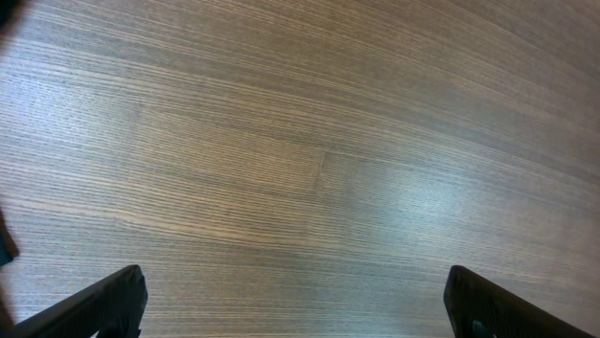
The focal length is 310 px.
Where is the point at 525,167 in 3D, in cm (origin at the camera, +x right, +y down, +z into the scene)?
(28.0, -0.2, 38.2)

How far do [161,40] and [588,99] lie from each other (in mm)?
515

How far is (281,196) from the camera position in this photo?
0.952 ft

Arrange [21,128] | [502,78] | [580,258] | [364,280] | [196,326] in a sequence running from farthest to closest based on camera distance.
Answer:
1. [580,258]
2. [502,78]
3. [364,280]
4. [196,326]
5. [21,128]

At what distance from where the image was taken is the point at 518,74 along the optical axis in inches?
14.40

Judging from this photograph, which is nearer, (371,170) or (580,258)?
(371,170)

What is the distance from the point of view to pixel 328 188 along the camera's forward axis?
304mm

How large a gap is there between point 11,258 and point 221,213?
156 millimetres

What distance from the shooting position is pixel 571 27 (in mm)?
386

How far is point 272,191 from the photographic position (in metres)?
0.29

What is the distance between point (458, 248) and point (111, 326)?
1.212 ft

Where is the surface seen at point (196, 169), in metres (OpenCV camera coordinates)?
(-0.088, 0.000, 0.265)

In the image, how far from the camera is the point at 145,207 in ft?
0.84

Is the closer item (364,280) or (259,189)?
(259,189)

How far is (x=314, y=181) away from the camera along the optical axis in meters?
0.30

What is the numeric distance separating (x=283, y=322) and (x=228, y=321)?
0.177ft

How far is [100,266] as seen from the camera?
0.25 m

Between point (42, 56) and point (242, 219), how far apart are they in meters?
0.20

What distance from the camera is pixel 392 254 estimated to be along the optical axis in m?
0.33

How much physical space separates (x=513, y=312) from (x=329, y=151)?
0.786 ft

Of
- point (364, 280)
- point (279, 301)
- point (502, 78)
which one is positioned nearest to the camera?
point (279, 301)

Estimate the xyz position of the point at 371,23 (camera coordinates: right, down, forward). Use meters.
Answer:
(0.070, -0.142, 0.303)

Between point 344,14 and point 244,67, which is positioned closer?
point 244,67
